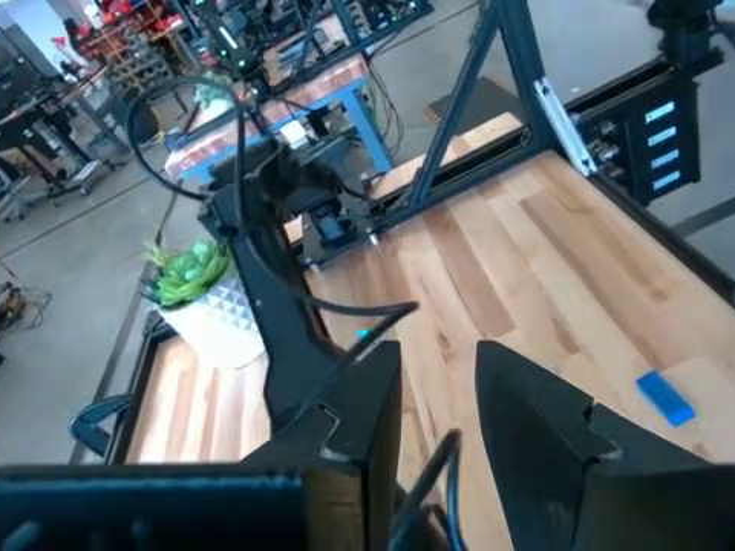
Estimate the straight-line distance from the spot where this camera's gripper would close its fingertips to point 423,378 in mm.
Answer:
455

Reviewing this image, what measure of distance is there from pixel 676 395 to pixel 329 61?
65.58 inches

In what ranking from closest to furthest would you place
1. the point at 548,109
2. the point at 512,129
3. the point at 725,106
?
1. the point at 548,109
2. the point at 512,129
3. the point at 725,106

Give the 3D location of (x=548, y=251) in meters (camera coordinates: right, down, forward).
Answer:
(0.226, -0.029, 0.602)

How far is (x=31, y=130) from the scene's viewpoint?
17.250 ft

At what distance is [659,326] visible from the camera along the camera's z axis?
0.459m

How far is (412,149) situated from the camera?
2832mm

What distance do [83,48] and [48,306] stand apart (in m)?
2.887

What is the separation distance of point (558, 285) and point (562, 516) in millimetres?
528

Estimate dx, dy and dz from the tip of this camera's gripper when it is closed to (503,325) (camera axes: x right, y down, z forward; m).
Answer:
(0.136, 0.036, 0.443)

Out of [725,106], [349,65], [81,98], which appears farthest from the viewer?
[81,98]

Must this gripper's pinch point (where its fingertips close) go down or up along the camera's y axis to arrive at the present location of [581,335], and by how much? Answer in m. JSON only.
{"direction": "down", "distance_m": 0.042}

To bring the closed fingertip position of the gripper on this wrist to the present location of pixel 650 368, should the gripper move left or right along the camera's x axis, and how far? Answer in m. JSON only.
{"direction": "right", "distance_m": 0.240}

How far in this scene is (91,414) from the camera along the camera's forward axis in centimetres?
73.5

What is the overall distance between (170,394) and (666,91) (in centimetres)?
87.7

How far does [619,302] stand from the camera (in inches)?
19.72

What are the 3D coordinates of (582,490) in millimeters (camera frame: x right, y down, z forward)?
(27, 27, 59)

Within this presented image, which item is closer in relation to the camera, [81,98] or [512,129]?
[512,129]

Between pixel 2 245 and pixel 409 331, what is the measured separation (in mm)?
6105

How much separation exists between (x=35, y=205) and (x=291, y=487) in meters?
6.939

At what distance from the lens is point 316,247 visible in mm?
825

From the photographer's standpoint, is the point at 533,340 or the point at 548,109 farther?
the point at 548,109

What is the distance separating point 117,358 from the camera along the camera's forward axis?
2800 millimetres

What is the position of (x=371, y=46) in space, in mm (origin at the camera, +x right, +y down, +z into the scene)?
(17, -872, 1895)

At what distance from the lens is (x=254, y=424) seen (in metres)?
0.624

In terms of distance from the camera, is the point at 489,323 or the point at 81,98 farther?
the point at 81,98

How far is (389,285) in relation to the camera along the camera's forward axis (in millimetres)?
700
